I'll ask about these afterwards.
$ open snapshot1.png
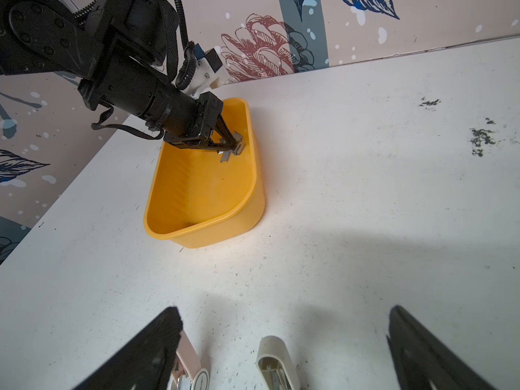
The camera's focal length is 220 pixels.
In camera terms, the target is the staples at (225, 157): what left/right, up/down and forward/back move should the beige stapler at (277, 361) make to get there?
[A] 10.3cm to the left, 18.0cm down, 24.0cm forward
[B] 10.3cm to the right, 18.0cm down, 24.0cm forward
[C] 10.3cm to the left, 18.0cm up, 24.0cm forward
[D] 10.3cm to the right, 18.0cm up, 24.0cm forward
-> [C]
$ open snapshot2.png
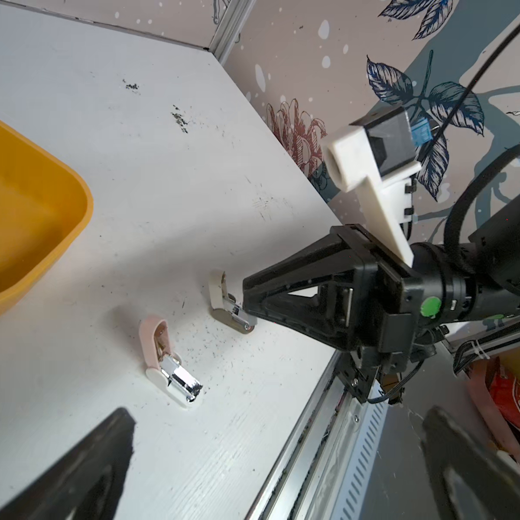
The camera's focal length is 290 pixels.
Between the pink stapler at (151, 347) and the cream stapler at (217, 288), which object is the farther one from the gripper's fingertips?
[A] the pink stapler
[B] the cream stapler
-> [B]
